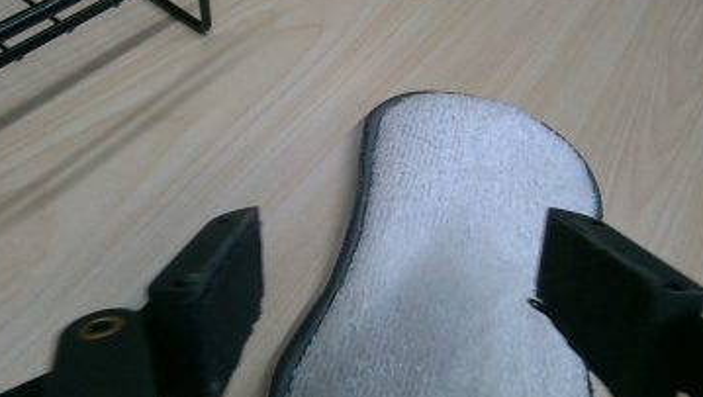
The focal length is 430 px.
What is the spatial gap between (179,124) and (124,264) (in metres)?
0.058

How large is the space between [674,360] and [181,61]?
189 millimetres

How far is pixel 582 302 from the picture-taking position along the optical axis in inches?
3.12

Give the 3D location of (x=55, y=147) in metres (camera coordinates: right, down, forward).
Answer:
(-0.105, -0.018, 0.154)

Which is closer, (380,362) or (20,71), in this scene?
(380,362)

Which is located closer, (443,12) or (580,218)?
(580,218)

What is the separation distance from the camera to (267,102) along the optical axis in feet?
0.587

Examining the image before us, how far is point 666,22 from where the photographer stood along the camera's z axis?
10.38 inches

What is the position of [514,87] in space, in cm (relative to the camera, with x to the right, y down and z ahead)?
(8.1, -5.6, 21.0)

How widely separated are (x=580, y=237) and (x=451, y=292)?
0.064m

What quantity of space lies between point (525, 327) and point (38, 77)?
19.9 centimetres

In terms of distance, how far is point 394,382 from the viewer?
123mm

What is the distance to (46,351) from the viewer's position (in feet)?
0.404

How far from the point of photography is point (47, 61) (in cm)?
17.0

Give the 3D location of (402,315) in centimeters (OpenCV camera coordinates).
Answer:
(1.6, 3.7, 13.3)

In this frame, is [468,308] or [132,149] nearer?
[468,308]

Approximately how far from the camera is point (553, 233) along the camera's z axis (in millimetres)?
89

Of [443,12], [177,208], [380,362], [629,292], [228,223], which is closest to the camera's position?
[629,292]

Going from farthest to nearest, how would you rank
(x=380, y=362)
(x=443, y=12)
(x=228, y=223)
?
(x=443, y=12), (x=380, y=362), (x=228, y=223)

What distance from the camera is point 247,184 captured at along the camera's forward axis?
6.27 inches

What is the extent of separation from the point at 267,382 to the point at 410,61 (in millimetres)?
154

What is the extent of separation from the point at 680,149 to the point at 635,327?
7.59 inches

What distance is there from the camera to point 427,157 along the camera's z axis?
16.5 centimetres
